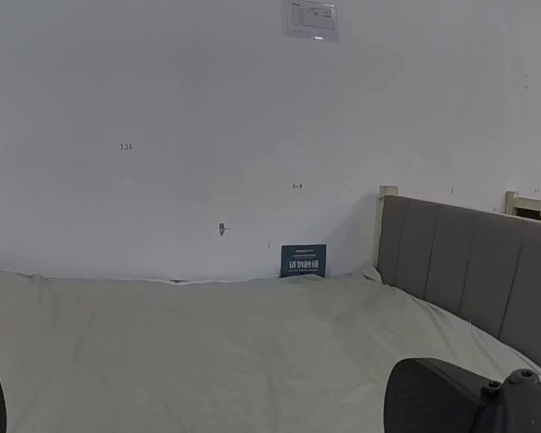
point x=445, y=355-point x=239, y=183 closer to camera: Point x=445, y=355.
measured distance point x=97, y=174 to point x=239, y=183: 50 centimetres.
point x=332, y=151 depth beyond point x=97, y=174: 19 centimetres.
point-to-point distance point x=445, y=355–point x=149, y=74: 119 centimetres.
point x=15, y=223 distance to camera: 100 centimetres.
point x=149, y=74 z distance from camera: 105 centimetres.
point x=380, y=289 depth value: 106 centimetres.
